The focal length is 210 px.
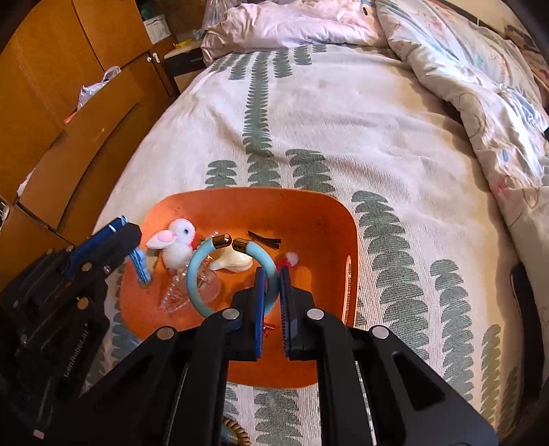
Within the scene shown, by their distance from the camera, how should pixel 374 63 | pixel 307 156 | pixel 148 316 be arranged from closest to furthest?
pixel 148 316, pixel 307 156, pixel 374 63

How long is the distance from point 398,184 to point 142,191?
1.220ft

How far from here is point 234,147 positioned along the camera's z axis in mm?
315

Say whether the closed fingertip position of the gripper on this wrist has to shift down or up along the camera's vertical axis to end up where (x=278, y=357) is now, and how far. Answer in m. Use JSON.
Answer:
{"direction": "down", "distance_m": 0.080}

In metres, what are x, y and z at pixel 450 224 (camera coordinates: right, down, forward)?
(0.213, 0.005, 0.185)

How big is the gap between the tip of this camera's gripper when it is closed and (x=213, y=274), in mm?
85

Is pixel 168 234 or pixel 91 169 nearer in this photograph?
pixel 168 234

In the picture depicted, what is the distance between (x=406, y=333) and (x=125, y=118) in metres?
1.239

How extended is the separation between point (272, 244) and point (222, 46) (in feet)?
2.747

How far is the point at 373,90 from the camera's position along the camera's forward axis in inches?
13.91

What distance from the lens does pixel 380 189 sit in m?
0.226

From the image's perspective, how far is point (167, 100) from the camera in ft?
4.167

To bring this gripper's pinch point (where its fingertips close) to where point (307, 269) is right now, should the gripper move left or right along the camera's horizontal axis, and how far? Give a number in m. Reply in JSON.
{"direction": "right", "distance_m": 0.035}

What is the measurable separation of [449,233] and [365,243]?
0.377 feet

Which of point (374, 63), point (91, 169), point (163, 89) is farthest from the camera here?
point (163, 89)

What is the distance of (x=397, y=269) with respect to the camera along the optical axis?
0.170 meters

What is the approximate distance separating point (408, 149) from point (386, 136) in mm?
40

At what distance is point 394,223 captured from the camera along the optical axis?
19.6cm

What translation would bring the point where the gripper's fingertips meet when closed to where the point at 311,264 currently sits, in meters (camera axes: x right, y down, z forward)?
(0.038, 0.006, 0.071)

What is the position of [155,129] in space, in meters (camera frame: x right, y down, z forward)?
(-0.267, -0.211, 0.410)

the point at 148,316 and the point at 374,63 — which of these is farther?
the point at 374,63

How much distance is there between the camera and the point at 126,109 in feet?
2.514

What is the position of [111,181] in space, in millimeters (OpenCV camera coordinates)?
(-778, -189, 808)

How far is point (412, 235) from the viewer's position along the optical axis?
0.604 ft

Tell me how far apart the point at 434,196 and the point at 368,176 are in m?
0.097

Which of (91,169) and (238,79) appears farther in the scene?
(91,169)

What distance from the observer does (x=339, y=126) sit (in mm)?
295
